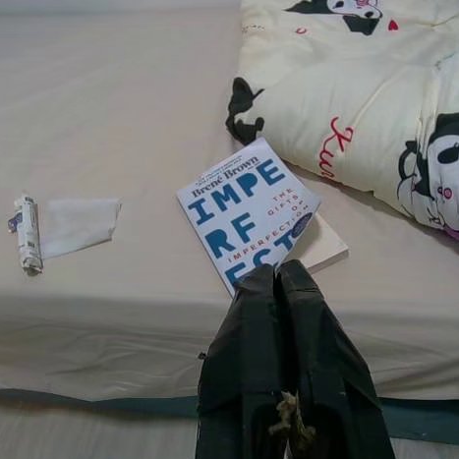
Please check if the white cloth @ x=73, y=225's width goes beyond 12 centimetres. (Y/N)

N.

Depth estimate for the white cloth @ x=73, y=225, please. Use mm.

~515 millimetres.

